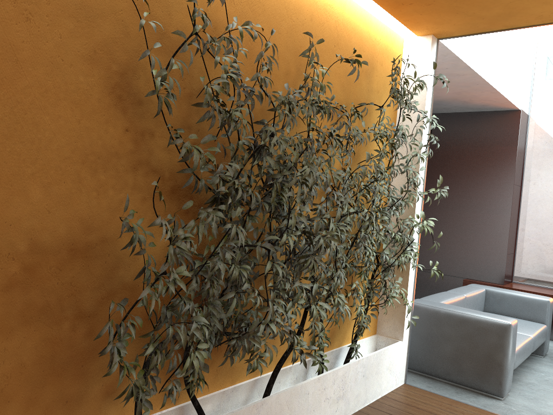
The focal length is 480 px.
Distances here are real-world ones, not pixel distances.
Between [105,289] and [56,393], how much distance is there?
1.48 ft

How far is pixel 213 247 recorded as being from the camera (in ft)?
6.88

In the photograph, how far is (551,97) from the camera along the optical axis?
6690mm

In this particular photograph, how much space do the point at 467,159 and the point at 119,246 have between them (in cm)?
595

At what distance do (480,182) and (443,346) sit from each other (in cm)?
327

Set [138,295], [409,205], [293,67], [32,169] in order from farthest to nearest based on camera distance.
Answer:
[409,205] > [293,67] > [138,295] > [32,169]

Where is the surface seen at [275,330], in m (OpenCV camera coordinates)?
(-0.01, 0.56, 2.18)

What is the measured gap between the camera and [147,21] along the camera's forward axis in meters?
2.16

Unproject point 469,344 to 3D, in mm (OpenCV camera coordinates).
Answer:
(1672, 1189, 4159)

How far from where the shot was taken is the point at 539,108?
22.3 feet

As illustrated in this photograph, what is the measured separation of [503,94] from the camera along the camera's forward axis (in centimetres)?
581

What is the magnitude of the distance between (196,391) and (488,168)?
557cm

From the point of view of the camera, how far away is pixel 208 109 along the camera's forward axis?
2490 mm

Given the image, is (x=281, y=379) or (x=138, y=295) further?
(x=281, y=379)

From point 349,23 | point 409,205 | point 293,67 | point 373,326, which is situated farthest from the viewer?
point 373,326

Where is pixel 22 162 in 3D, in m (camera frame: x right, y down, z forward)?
(-0.95, -0.17, 1.80)

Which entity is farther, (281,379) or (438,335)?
(438,335)

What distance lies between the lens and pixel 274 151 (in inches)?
95.8

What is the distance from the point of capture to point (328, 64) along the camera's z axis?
10.9 feet

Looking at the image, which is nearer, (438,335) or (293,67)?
(293,67)

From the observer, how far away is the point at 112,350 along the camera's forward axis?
1654 mm

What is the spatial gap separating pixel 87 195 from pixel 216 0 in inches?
48.1

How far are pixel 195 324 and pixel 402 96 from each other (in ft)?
7.25
